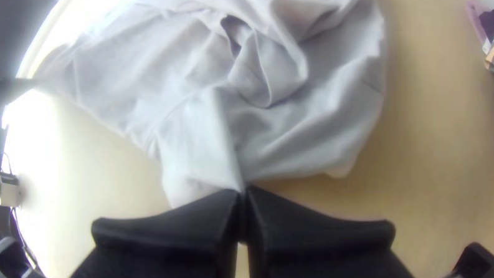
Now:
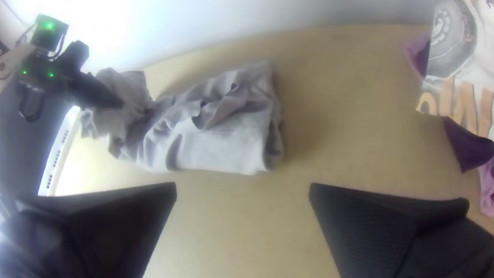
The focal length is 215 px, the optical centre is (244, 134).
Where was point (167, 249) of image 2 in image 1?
[128, 159]
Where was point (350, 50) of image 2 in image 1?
out of view
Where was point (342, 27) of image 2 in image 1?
out of view
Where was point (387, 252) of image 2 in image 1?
on the gripper
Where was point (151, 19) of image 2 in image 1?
out of view
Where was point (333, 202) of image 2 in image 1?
on the gripper
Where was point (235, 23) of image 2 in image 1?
out of view
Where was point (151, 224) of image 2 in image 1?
on the gripper
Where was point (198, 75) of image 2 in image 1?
out of view
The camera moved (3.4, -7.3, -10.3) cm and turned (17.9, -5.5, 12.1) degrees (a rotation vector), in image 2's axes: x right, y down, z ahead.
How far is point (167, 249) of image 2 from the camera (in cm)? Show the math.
Match in image 1: (128, 159)
Lens distortion: too large to triangulate
Depth by eye ≈ 28.8 cm
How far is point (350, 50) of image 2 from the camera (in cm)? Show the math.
Match in image 1: out of view, so can't triangulate
Depth by eye ≈ 33.0 cm
